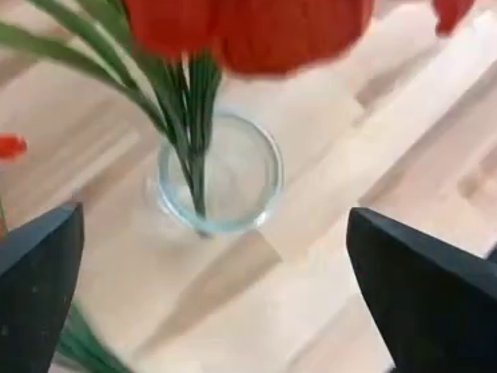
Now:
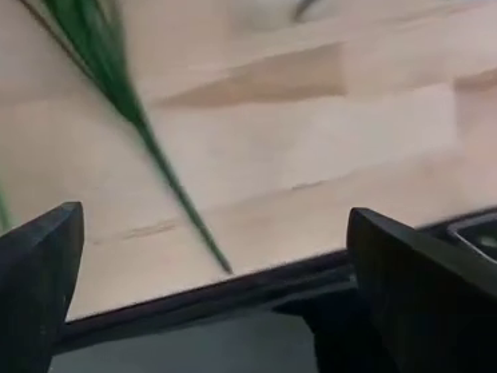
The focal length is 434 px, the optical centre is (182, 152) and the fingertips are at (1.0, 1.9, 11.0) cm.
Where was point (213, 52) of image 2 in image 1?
[160, 289]
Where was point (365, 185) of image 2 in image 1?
[341, 335]
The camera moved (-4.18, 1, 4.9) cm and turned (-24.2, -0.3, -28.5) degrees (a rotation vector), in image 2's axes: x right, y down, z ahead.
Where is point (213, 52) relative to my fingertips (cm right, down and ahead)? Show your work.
Match in image 1: (160, 289)
Lens distortion: small
Corrected for the turn = (160, 289) rotated by (24.2, 0.3, 28.5) degrees = (147, 83)
Shift in x = 147 - 213 = -66 px
Pixels from centre = 147 - 182 = -35 px
Depth = (focal length × move right - pixels from centre × move ahead) / shift = (434 × (-4.18) - (-35) × 4.9) / (-66) = (-1814.12 - (-171.5)) / (-66) = -1642.62 / (-66) = 24.9 cm
Right of the camera = (x - centre x) × depth / focal length = (213 - 182) × 24.9 / 434 = 1.8 cm
Down from the camera = (y - centre y) × depth / focal length = (52 - 152) × 24.9 / 434 = -5.7 cm
Offset = (right, down, depth) - fingertips = (1.8, -5.7, 24.9) - (1.0, 1.9, 11.0) = (0.8, -7.6, 13.9) cm
Is that point where the fingertips would close? no
